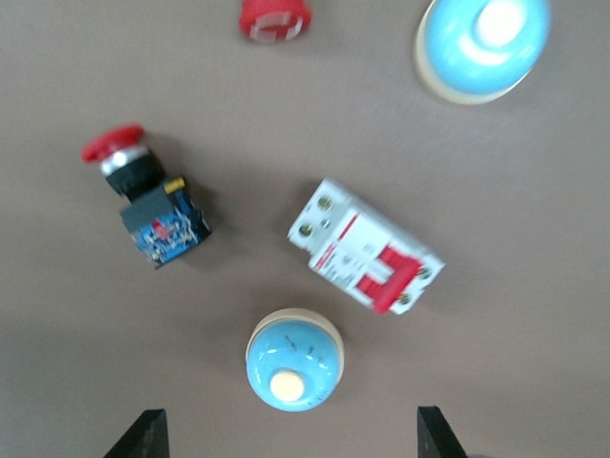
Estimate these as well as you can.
lateral and vertical end effector move to the breaker located at (369, 258): Right by 35 millimeters / up by 56 millimeters.
end effector to the breaker located at (369, 258) axial: 43 millimeters.
